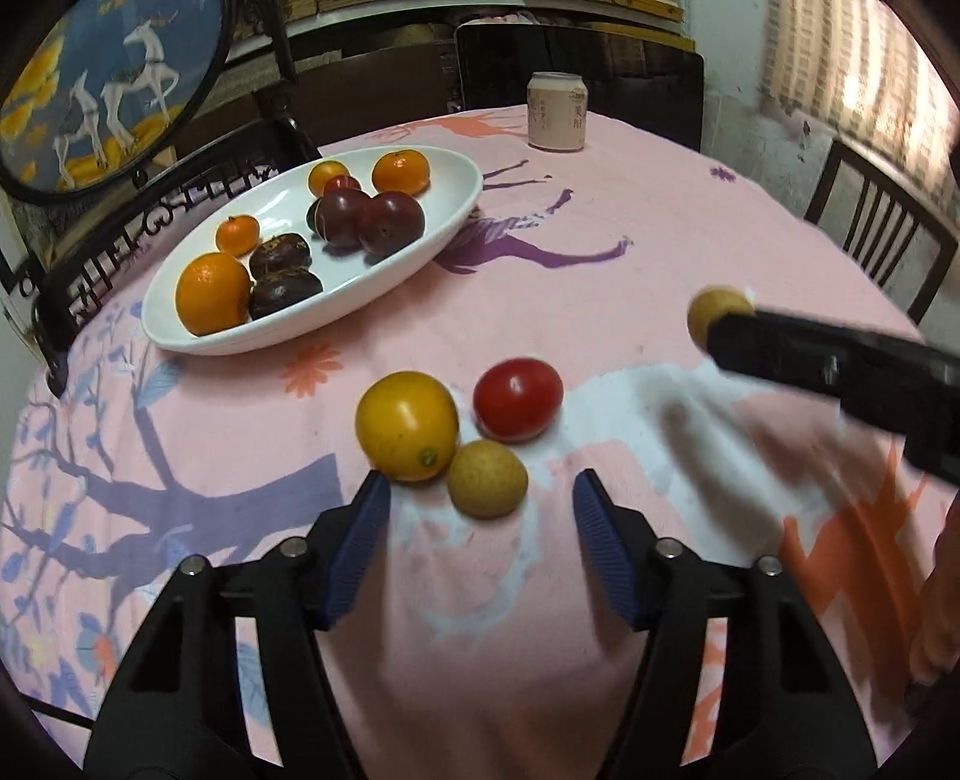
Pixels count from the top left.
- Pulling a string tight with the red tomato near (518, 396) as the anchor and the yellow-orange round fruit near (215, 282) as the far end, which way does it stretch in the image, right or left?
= left
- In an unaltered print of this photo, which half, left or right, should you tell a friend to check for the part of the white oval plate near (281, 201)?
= left
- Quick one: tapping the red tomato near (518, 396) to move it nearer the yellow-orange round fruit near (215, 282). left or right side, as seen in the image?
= right
